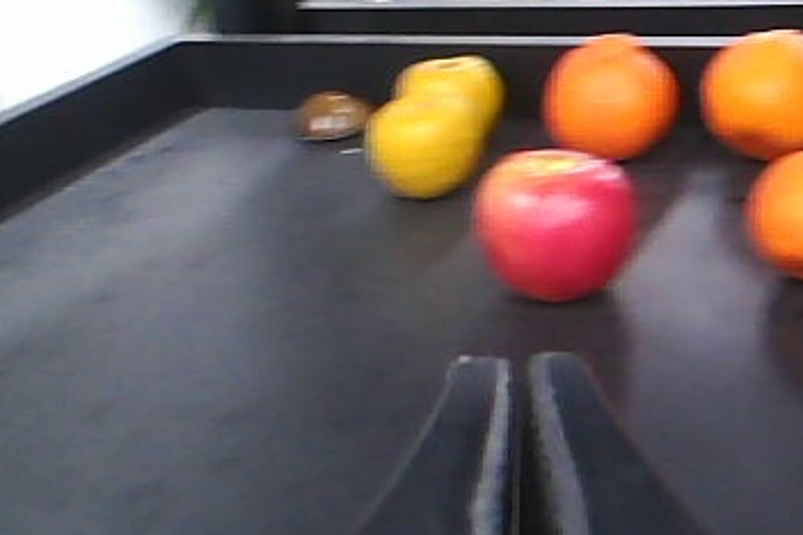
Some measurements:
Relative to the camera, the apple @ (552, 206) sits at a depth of 65 cm.
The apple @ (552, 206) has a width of 10 cm.
